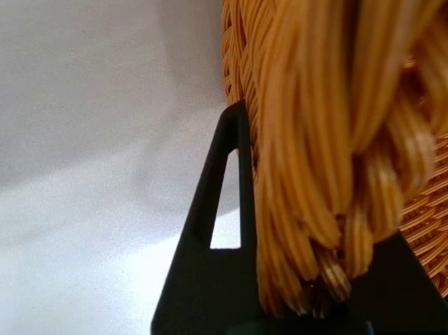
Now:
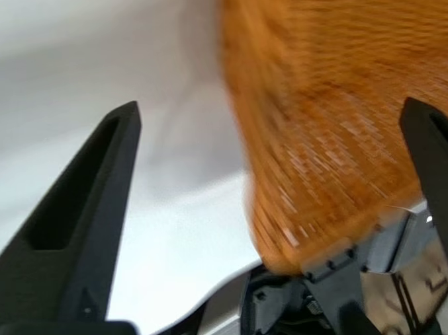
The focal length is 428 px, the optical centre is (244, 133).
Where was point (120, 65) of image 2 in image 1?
[63, 96]
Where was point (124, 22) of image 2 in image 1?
[61, 39]
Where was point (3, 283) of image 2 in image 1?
on the gripper
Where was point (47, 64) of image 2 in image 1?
out of view
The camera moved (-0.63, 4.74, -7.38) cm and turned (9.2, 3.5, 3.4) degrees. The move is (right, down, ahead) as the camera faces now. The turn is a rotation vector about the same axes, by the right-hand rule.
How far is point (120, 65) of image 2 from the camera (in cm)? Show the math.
Same point in image 1: (63, 96)
Lens distortion: small
Corrected for the turn = (63, 96) rotated by (-9.2, -3.5, -3.4) degrees = (31, 177)
Parallax in y = 177 - 65 = 112 px
Pixels from centre = 177 - 133 = 44 px
Depth = (focal length * move down - pixels from centre * move ahead) / parallax = (428 * 4.74 - 44 * (-7.38)) / 112 = (2028.72 - (-324.72)) / 112 = 2353.44 / 112 = 21.0 cm
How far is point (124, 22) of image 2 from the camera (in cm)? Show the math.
Same point in image 1: (61, 39)
Lens distortion: small
Corrected for the turn = (61, 39) rotated by (-9.2, -3.5, -3.4) degrees = (30, 119)
Parallax in y = 119 - 22 = 97 px
Pixels from centre = 119 - 133 = -14 px
Depth = (focal length * move down - pixels from centre * move ahead) / parallax = (428 * 4.74 - (-14) * (-7.38)) / 97 = (2028.72 - 103.32) / 97 = 1925.4 / 97 = 19.8 cm
